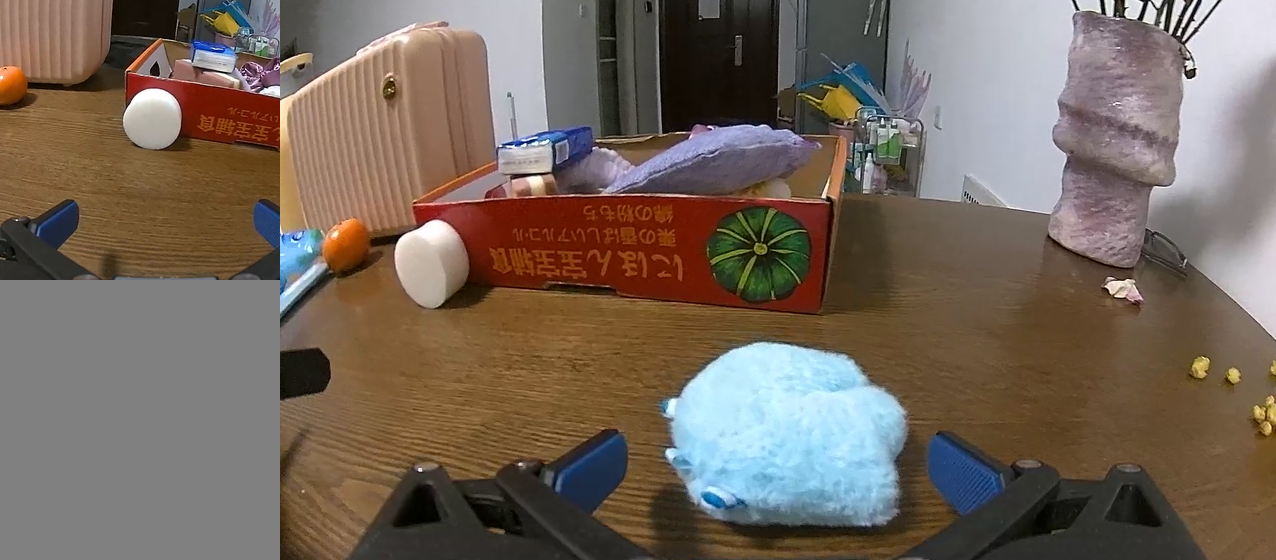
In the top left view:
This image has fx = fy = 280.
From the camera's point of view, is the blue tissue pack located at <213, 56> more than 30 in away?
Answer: no
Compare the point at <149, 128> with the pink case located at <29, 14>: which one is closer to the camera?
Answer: point at <149, 128>
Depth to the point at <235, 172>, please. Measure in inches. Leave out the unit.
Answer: 10.7
